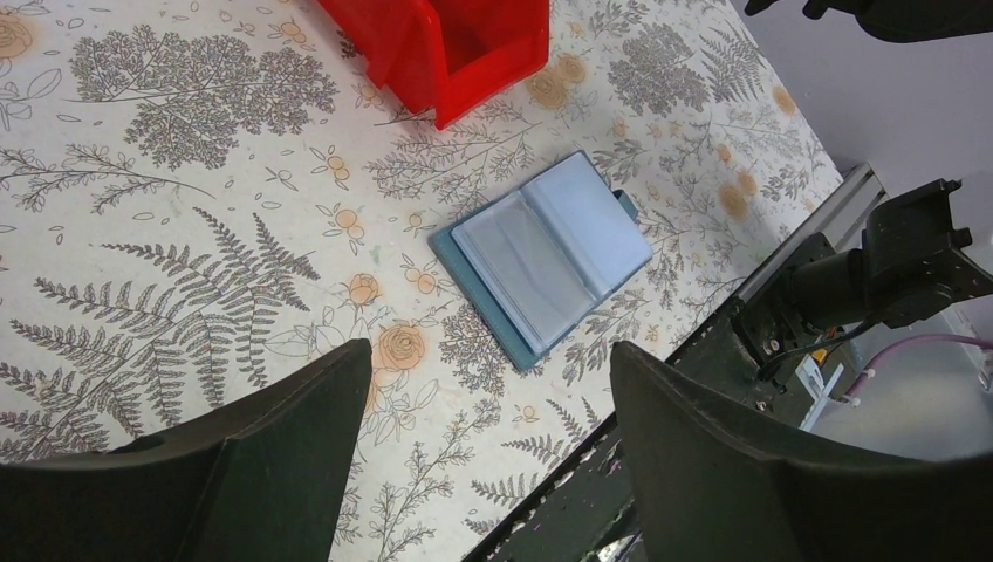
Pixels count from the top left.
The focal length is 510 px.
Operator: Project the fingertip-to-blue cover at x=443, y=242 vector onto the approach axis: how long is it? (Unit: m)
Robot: 0.142 m
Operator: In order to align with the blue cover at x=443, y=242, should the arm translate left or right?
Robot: left
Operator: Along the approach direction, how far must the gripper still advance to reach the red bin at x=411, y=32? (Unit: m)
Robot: 0.212 m
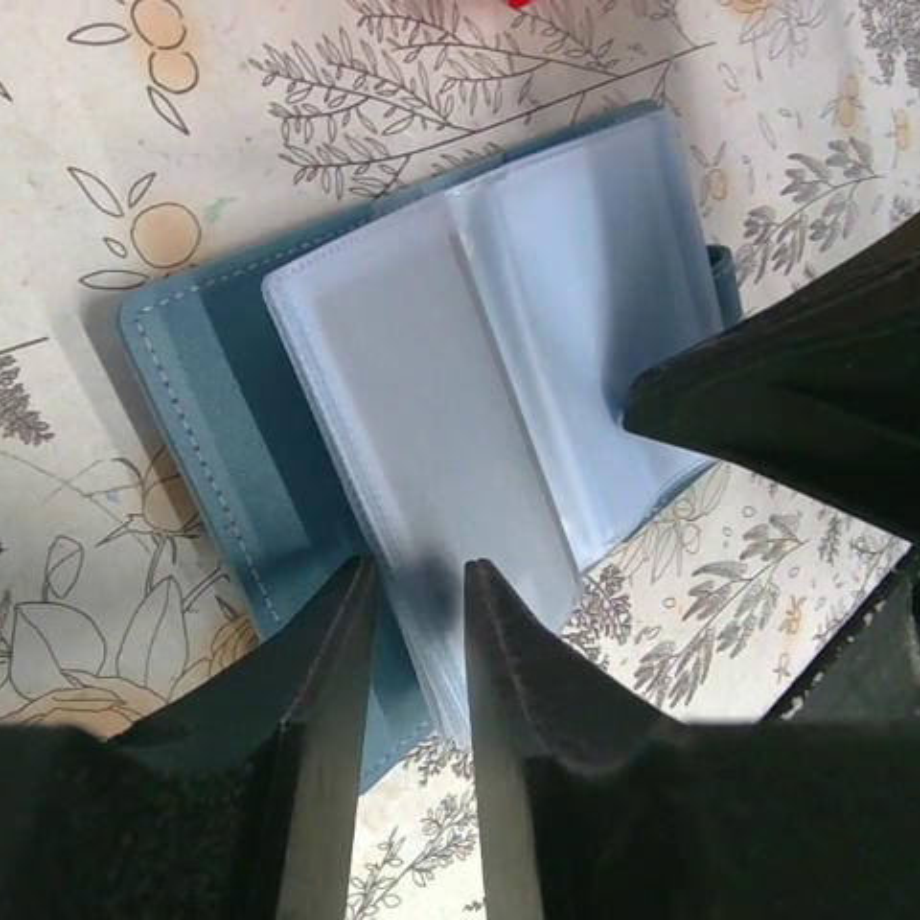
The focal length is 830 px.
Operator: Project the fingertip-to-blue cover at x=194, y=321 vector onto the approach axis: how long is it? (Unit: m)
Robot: 0.027 m
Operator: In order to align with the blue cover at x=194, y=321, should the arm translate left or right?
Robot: left
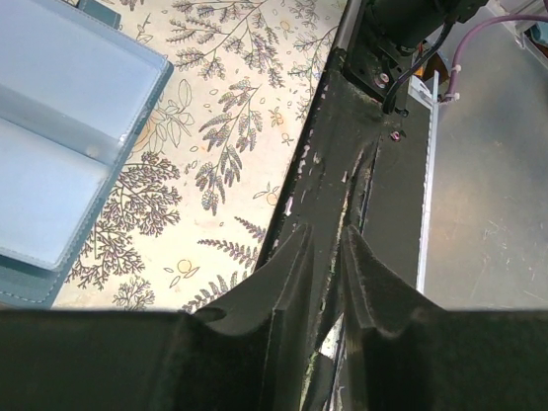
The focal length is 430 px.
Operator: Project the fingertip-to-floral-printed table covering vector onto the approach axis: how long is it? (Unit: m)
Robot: 0.233 m
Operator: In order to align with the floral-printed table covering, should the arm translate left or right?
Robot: left
